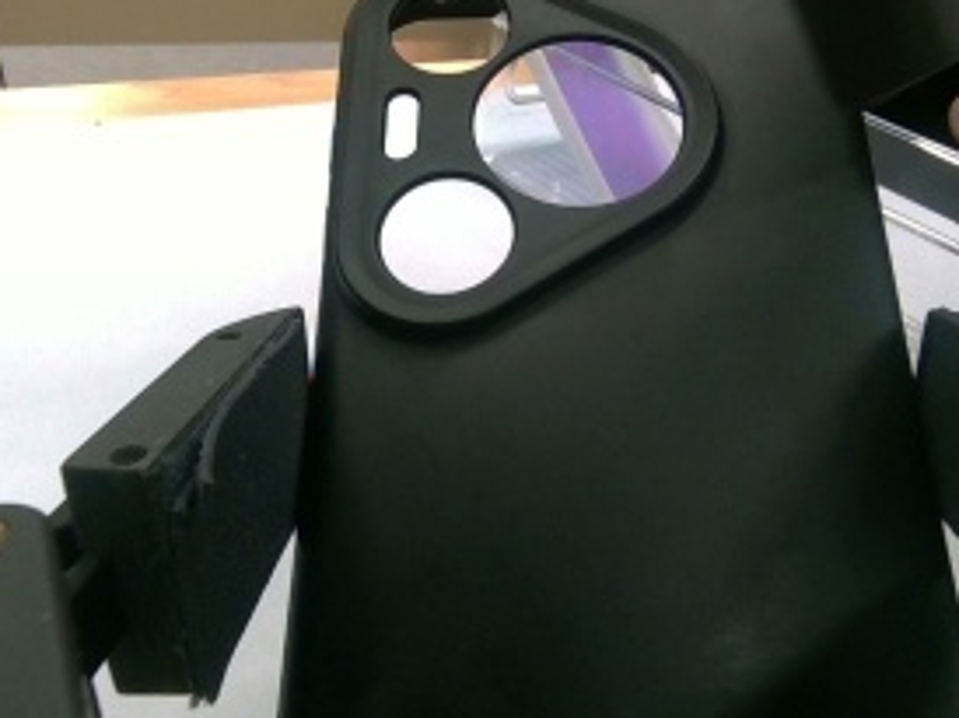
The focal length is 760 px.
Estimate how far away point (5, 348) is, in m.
0.225
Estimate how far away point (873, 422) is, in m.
0.084
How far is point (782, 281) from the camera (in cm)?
9.1
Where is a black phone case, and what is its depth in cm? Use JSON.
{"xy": [621, 569], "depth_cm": 7.7}
